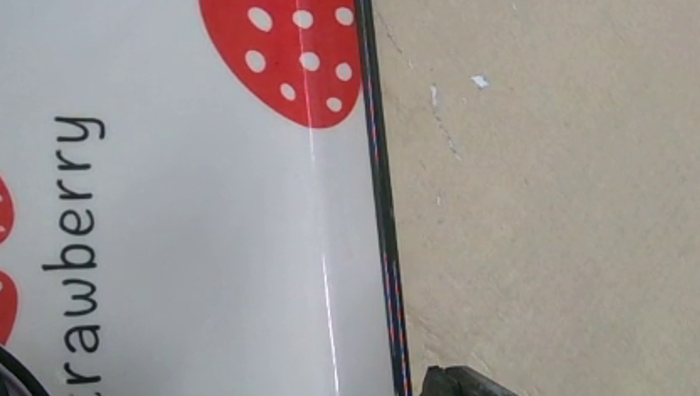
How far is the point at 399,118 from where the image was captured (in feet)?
0.918

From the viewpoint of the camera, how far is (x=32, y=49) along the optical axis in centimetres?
23.3

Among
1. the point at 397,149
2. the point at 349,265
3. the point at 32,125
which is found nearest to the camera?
the point at 32,125

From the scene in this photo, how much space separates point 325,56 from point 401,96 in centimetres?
3.5

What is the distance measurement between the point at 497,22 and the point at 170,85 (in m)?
0.137

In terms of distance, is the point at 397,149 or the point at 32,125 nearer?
the point at 32,125

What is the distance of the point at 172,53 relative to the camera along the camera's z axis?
25.0cm

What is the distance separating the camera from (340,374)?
241 mm

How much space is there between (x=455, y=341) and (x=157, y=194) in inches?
4.66

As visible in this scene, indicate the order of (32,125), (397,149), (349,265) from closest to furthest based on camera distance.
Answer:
(32,125), (349,265), (397,149)

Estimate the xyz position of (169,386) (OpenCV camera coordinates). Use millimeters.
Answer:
(-58, 60, 221)

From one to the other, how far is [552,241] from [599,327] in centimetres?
3.8

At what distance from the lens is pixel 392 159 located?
27.5 cm

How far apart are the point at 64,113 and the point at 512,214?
0.168 metres

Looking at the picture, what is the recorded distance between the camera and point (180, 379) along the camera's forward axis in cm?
22.3

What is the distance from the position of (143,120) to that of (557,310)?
16.9cm

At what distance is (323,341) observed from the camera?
0.243 meters

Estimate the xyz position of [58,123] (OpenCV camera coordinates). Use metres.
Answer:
(-0.096, -0.024, 0.230)

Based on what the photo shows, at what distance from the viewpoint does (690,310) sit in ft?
1.003

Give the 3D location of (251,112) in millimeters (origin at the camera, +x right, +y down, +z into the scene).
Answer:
(-35, -30, 255)

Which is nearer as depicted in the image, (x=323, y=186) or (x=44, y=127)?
(x=44, y=127)

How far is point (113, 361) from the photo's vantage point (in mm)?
217
